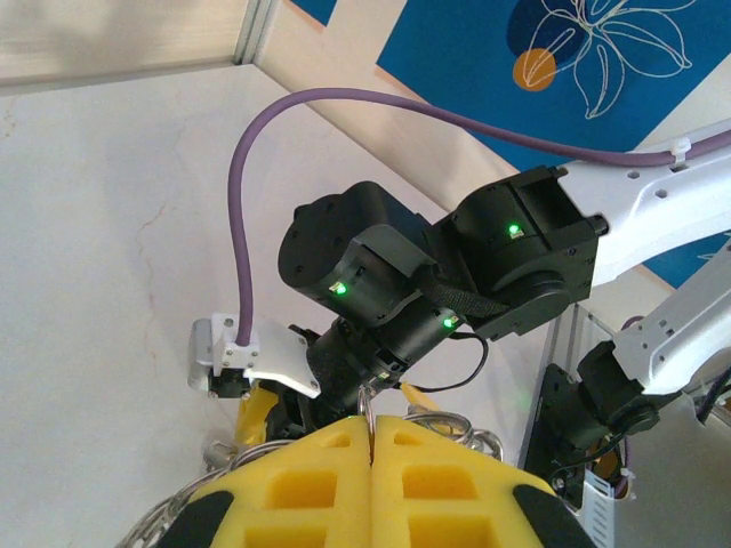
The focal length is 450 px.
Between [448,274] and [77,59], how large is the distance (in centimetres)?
61.9

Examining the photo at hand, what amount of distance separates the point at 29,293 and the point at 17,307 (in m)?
0.016

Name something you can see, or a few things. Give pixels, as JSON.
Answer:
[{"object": "thin wire", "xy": [367, 402]}]

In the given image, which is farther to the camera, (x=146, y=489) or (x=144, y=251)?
(x=144, y=251)

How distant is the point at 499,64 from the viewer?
692 mm

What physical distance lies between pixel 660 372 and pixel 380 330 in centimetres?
33.3

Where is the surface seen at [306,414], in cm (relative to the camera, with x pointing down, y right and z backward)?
(8.9, -3.7, -28.2)

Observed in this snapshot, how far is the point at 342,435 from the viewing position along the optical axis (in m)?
0.083

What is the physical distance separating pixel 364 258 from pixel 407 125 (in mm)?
626

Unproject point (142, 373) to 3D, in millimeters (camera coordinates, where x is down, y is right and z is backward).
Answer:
(83, -186, -370)

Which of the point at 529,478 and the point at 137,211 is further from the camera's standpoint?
the point at 137,211

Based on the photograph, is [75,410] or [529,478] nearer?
[529,478]

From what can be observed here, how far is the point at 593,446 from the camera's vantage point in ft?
1.741

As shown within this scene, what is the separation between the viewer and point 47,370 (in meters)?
0.338

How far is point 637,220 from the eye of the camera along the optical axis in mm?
248

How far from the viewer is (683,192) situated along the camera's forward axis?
24.7cm

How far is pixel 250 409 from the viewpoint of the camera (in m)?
0.334

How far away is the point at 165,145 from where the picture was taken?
1.881ft
